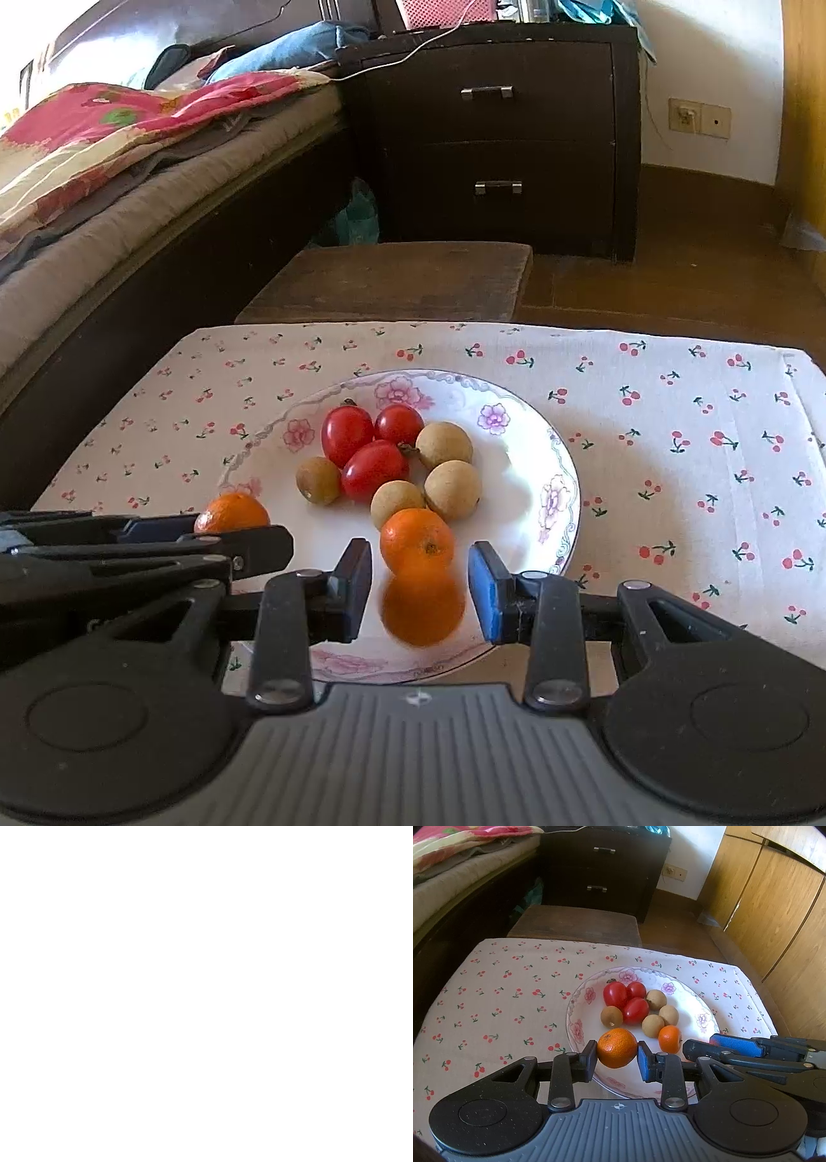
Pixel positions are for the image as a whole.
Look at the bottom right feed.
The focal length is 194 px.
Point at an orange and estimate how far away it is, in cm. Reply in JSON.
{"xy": [616, 1048], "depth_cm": 13.2}
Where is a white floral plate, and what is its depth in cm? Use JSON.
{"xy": [687, 991], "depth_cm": 25.8}
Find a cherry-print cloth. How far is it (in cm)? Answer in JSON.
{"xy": [503, 1006], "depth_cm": 21.3}
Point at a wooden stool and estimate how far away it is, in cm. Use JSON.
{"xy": [578, 924], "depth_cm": 37.8}
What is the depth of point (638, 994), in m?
0.238
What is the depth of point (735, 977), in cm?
36.2
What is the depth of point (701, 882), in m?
1.082
